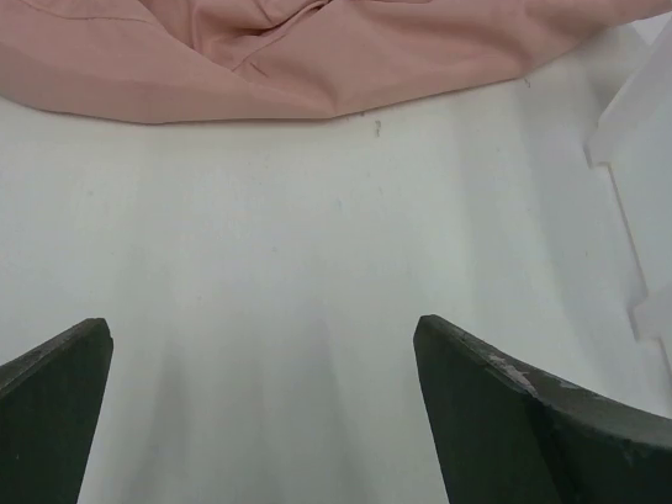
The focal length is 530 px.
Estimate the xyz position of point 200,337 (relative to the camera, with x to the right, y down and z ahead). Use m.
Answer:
(-0.055, 0.034, 0.209)

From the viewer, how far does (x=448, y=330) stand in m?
0.13

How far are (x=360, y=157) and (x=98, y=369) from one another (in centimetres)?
17.2

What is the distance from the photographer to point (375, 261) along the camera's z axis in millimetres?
235

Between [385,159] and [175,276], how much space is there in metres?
0.12

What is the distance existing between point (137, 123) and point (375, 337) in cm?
16.1

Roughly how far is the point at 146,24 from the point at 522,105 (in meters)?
0.20

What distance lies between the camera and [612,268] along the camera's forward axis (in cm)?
24.4

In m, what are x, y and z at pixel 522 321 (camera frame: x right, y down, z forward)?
(0.075, 0.028, 0.227)

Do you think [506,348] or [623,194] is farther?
[623,194]

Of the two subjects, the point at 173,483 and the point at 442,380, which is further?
the point at 173,483

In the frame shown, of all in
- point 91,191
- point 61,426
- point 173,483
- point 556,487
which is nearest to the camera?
point 556,487

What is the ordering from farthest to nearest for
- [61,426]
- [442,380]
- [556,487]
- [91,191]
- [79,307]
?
1. [91,191]
2. [79,307]
3. [442,380]
4. [61,426]
5. [556,487]

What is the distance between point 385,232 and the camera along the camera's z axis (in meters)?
0.24

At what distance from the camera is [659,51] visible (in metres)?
0.23

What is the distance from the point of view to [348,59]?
26.4 cm

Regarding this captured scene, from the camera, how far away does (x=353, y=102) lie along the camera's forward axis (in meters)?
0.27

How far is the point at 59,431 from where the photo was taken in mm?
105

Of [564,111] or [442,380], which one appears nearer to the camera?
[442,380]

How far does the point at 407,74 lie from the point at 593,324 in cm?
14.3

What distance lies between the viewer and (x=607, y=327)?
22.9 centimetres

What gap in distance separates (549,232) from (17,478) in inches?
8.99

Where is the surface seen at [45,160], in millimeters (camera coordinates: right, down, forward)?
(-144, -45, 247)
